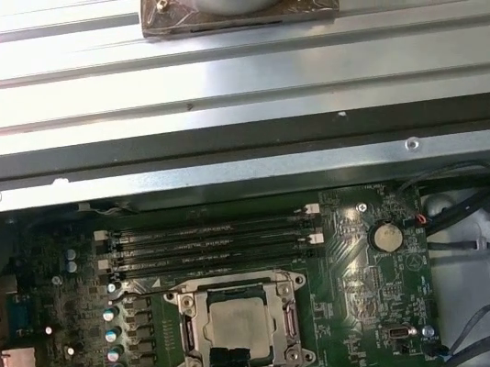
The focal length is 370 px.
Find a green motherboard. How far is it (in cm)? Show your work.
Position in the image: (98, 305)
Opposite edges: (33, 343), (435, 304)
Size in the image = √((435 − 33)² + (343 − 304)²) = 404 px
Real size ≈ 28.2 cm
Depth = focal length × real size ÷ size in the image = 370 × 28.2 ÷ 404 = 25.8 cm
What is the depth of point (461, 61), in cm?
28.8
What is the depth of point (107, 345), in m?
0.265
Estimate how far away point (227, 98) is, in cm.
29.4
